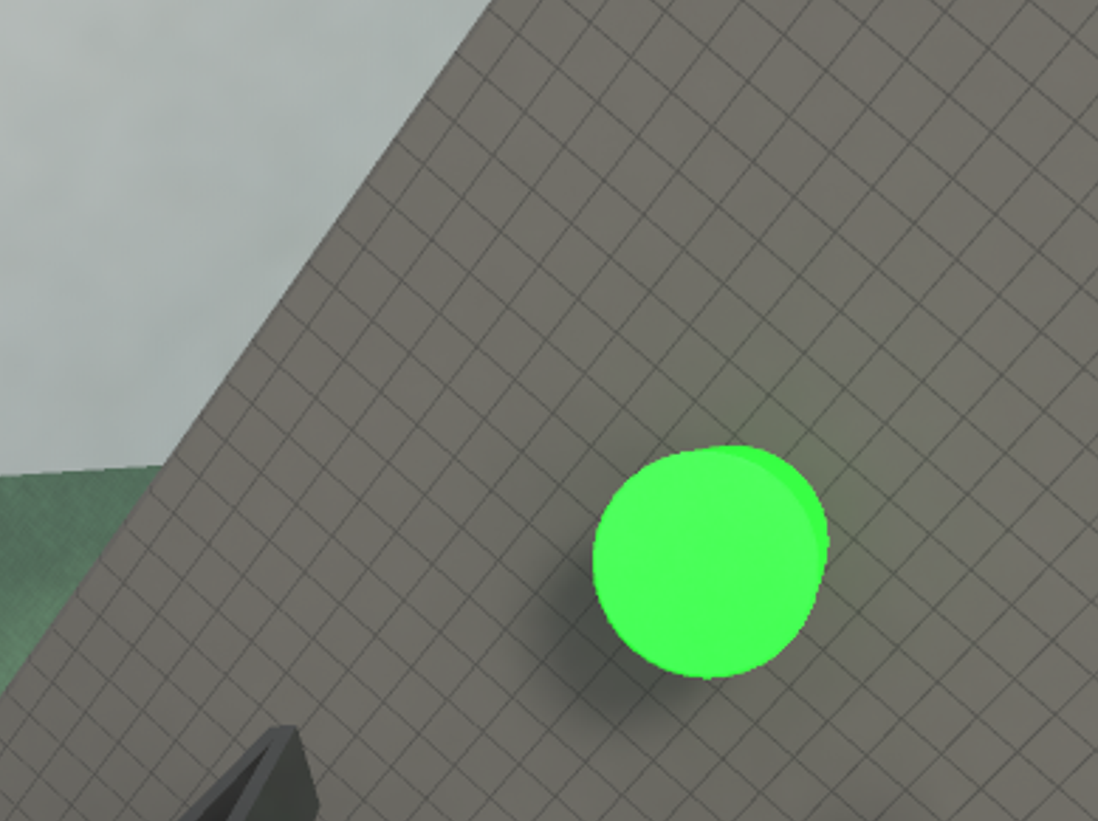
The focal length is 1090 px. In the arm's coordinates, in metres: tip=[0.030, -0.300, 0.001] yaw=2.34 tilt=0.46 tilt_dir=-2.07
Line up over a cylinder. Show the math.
Cylinder: pixel (709, 560)
Spot straight below the gripper: (759, 662)
Offset right in the picture ~ -0.003 m
Offset up in the picture ~ 0.021 m
Picture right, in the arm's axes = (cos(yaw), sin(yaw)) = (cos(2.34), sin(2.34)) = (-0.696, 0.718)
Picture up, in the arm's axes = (-sin(yaw), cos(yaw)) = (-0.718, -0.696)
Move = offset right * picture right + offset up * picture up = -0.003 * (-0.696, 0.718) + 0.021 * (-0.718, -0.696) = (-0.013, -0.017) m
New position = tip + move = (0.030, -0.300) + (-0.013, -0.017) = (0.017, -0.317) m
Length of the move = sqrt((-0.013)**2 + (-0.017)**2) = 0.021 m
Already lined up (within 0.02 m)? 0.021 >= 0.02, so no
